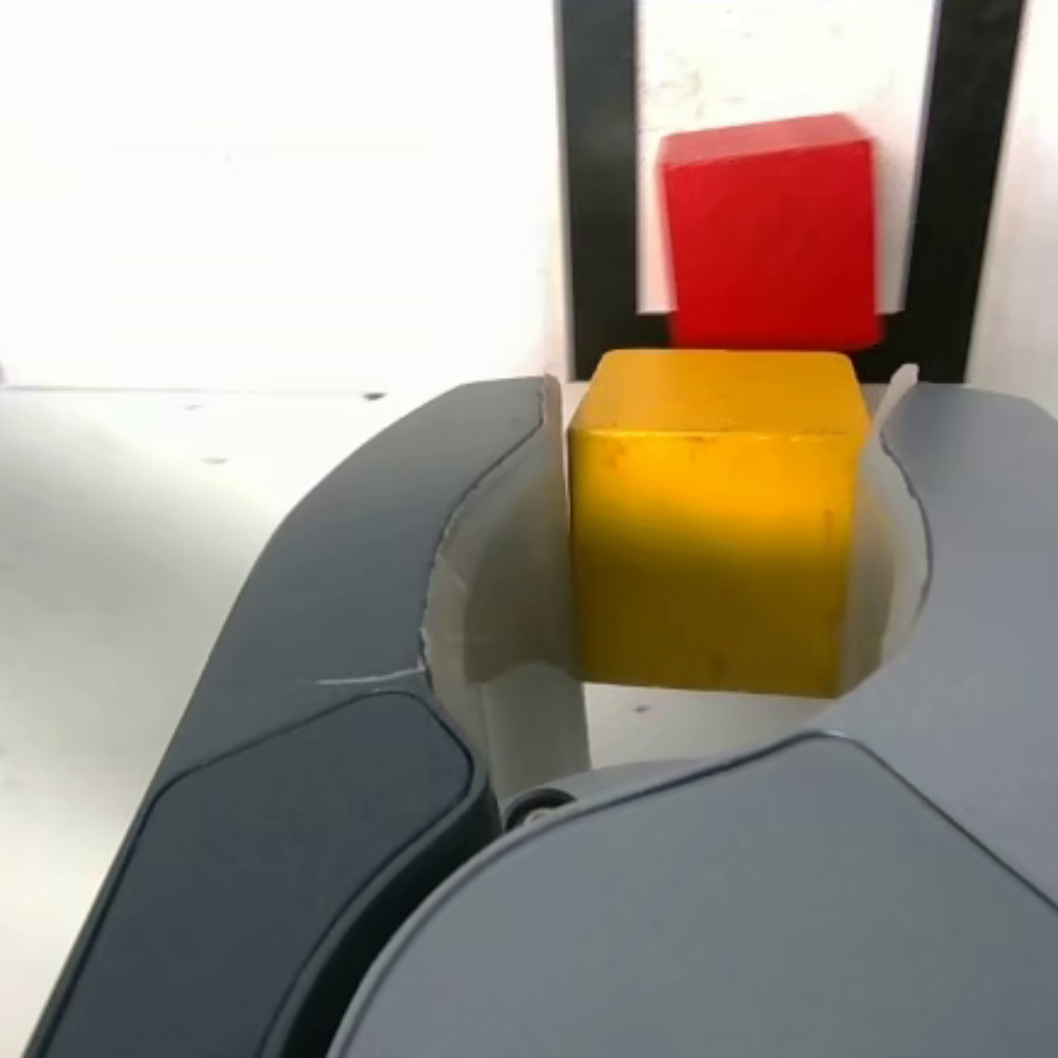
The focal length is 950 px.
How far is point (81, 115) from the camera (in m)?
0.225
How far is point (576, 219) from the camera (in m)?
0.223
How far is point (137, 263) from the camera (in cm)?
24.0
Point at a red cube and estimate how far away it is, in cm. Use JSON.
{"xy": [768, 202], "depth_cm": 17.5}
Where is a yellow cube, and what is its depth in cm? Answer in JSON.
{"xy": [714, 457], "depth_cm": 11.9}
